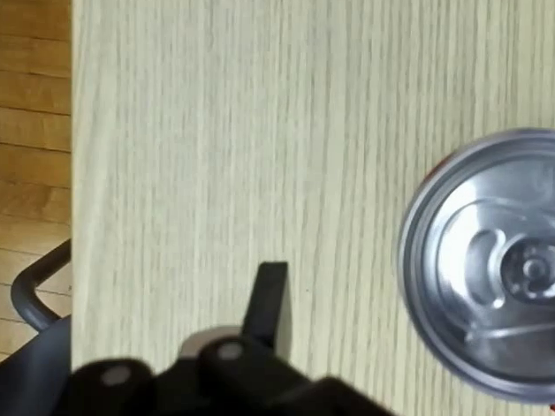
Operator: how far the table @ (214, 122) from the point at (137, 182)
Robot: approximately 3.8 cm
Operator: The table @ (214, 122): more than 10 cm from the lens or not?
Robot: yes
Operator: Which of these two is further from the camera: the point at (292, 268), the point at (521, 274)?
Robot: the point at (292, 268)
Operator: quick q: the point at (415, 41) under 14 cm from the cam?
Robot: no
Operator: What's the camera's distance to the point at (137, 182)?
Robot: approximately 25.5 cm
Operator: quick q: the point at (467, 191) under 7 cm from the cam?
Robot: no
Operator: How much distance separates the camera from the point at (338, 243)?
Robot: approximately 24.2 cm
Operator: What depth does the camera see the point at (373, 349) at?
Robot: approximately 24.3 cm
